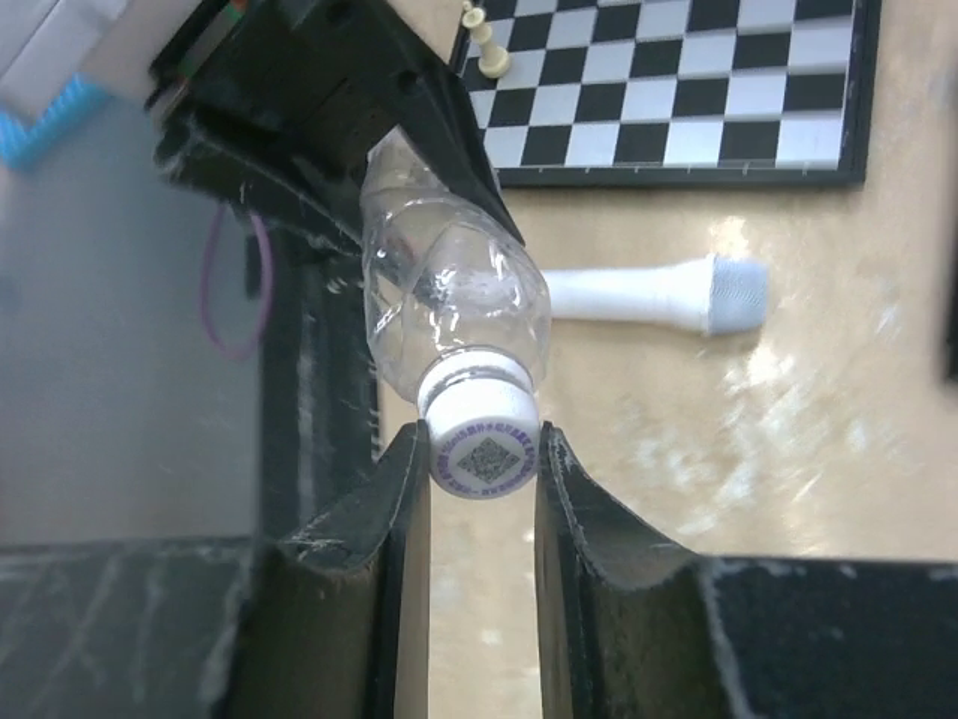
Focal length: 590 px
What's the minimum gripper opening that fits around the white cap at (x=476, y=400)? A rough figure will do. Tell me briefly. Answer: Just about 3 cm.
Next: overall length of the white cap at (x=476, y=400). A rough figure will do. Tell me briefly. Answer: Best guess, 4 cm.
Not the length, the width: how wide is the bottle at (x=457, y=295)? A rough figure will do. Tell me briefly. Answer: I'd put it at 6 cm.
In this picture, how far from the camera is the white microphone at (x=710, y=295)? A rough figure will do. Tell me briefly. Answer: Around 34 cm.
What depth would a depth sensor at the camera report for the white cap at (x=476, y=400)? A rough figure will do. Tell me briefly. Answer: Looks like 14 cm.
